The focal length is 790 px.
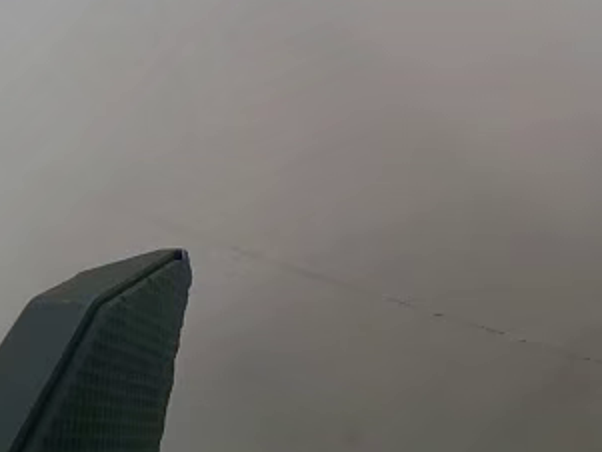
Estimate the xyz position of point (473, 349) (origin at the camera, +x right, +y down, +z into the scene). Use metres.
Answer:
(0.023, 0.017, 0.105)

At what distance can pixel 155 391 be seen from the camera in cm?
8.9

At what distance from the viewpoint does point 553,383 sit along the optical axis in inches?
3.96

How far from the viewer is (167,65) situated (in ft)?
0.45

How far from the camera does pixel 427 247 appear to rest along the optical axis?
0.12 m

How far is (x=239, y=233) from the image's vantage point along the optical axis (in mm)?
118

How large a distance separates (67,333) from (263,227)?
0.05m

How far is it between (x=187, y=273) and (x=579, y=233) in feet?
0.18

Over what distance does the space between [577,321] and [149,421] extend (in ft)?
0.19

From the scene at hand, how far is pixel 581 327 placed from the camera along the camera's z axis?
0.343ft

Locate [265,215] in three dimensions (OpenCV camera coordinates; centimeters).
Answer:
(-0.5, -0.2, 12.0)

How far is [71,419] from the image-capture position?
0.07 meters

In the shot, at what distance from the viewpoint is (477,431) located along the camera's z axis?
0.322 ft

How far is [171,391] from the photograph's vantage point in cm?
9.6

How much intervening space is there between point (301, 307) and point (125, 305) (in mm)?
35

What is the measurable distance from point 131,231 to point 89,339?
0.05 metres

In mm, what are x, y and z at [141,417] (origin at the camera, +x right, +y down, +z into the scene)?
(-16, 20, 83)
